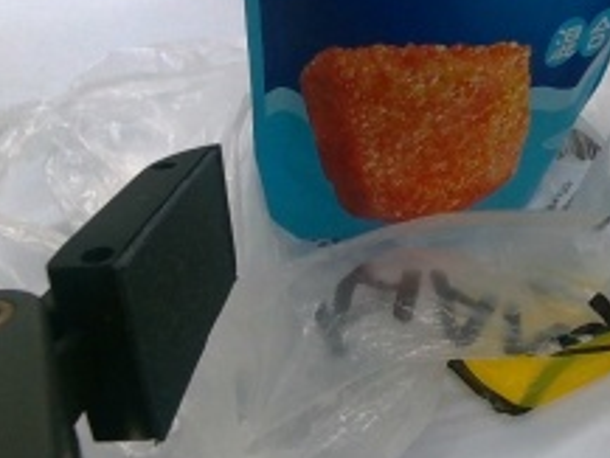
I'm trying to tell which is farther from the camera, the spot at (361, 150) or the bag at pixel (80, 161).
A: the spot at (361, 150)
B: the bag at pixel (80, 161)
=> B
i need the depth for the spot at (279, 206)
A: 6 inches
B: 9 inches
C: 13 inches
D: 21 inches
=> B
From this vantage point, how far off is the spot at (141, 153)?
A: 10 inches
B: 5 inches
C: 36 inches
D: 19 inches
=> A
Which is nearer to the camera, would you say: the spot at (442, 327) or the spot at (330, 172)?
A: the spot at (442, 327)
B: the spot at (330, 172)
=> A
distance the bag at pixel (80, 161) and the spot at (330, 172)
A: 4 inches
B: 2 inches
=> A
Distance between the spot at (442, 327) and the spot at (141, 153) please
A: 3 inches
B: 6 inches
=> B
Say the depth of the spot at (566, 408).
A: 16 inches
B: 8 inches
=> B
